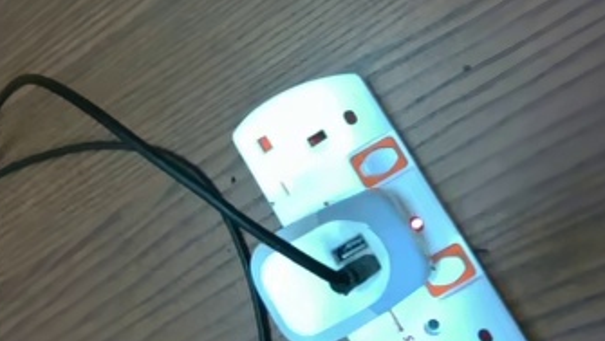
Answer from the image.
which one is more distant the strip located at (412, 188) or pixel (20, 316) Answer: pixel (20, 316)
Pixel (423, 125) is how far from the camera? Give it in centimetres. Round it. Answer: 28
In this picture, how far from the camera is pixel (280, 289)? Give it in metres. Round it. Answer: 0.24
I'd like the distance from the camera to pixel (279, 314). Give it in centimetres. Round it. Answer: 24
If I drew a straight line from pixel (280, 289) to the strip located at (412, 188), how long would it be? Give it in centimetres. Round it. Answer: 7
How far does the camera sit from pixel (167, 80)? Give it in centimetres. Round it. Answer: 31
